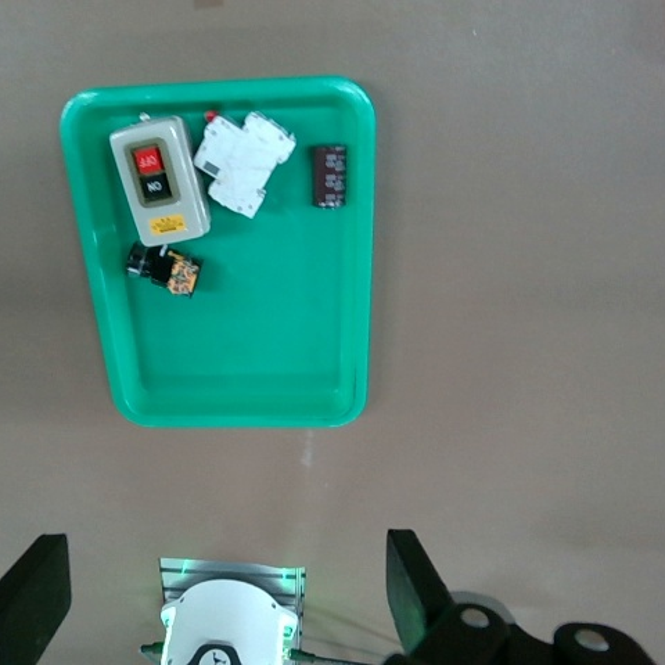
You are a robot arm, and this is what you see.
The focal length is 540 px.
[request] What side-to-side motion aligns the claw with the green tray @ column 265, row 349? Reply in plain English.
[reply] The lateral offset of the green tray @ column 265, row 349 from the gripper fingertips is 1.0 centimeters right.
[request] To line the tool tip up with the green tray @ column 265, row 349, do you move up or down in the image? Reply in plain English.
[reply] For pointing at the green tray @ column 265, row 349, the required shift in the wrist image is up.
[request] remaining gripper advance to the green tray @ column 265, row 349? Reply in plain English.
[reply] Along the tool axis, the green tray @ column 265, row 349 sits beyond the tool tip by 39.6 centimeters.
